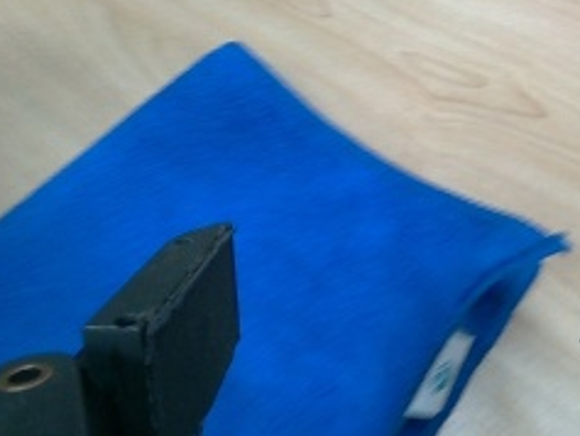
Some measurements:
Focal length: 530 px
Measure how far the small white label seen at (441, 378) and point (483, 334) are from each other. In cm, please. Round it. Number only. 2
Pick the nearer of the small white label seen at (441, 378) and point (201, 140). small white label seen at (441, 378)
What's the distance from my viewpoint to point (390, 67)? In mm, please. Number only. 207
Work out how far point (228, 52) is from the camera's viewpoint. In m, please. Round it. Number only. 0.19
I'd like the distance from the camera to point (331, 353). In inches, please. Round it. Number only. 6
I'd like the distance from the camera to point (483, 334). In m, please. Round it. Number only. 0.15
